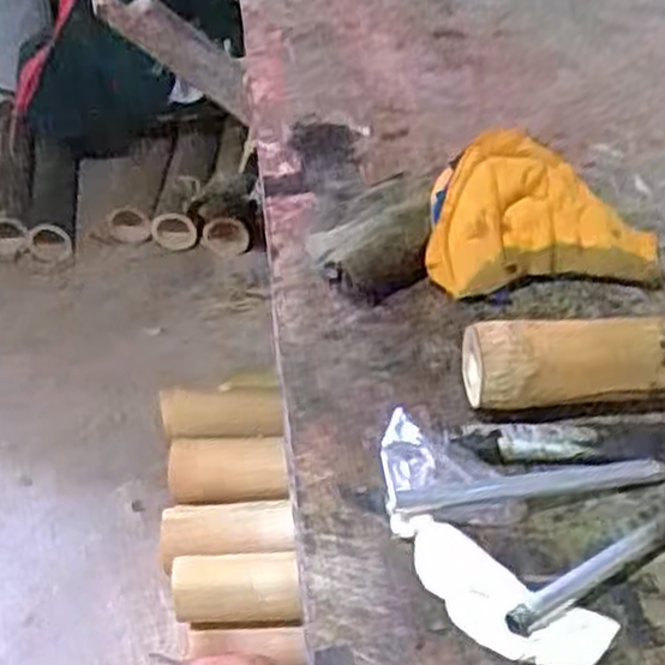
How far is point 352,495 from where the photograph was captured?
1.639ft

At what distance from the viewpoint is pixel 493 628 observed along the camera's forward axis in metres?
0.43

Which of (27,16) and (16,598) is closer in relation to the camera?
(16,598)

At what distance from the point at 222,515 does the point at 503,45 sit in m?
0.54

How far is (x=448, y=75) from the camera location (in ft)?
2.76

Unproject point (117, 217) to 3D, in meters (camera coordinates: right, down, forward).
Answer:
(-0.346, -0.180, 1.544)

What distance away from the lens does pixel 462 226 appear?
0.62 meters

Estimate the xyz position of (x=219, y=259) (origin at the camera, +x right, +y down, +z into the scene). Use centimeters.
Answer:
(-18.1, -11.2, 152.7)

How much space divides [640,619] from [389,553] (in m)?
0.12

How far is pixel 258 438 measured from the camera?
3.550 feet

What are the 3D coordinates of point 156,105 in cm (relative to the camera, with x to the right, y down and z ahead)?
(-29.3, -37.2, 162.7)

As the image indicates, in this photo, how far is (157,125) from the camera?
1.68 m

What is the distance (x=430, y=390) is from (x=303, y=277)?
0.13 m

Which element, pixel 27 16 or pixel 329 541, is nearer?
pixel 329 541

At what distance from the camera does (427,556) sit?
45.8 cm

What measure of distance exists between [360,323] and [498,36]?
413 mm

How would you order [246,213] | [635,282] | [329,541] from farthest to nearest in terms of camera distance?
[246,213], [635,282], [329,541]

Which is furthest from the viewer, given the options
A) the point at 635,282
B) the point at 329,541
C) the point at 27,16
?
the point at 27,16

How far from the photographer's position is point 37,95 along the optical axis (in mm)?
1688

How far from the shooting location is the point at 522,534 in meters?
0.48

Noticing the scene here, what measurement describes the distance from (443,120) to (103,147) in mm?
1126

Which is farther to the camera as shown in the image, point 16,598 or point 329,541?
point 16,598

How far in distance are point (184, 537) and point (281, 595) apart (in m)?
0.14
